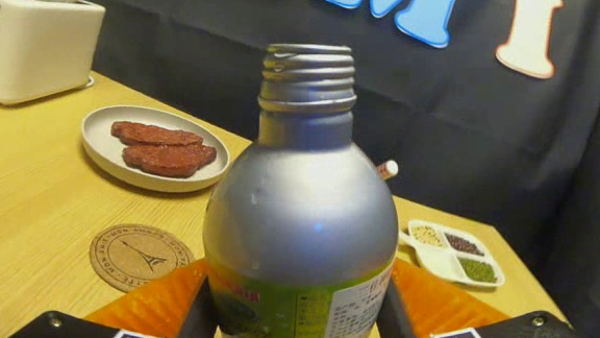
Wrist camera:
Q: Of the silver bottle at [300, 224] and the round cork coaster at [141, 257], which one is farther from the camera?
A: The round cork coaster, it's more distant.
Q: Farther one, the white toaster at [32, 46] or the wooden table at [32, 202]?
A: I'd go with the white toaster.
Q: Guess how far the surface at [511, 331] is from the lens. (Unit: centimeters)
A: That's 7.1 cm.
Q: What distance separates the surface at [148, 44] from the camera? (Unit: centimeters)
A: 58.0 cm, roughly.
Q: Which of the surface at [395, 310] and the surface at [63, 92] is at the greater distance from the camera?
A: The surface at [63, 92] is more distant.
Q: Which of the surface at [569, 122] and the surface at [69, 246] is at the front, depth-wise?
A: Should be the surface at [69, 246].
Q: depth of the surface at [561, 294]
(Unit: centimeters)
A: Roughly 54.1 cm from the viewpoint.
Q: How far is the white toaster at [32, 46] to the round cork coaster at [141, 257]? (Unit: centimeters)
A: They're about 31.6 cm apart.
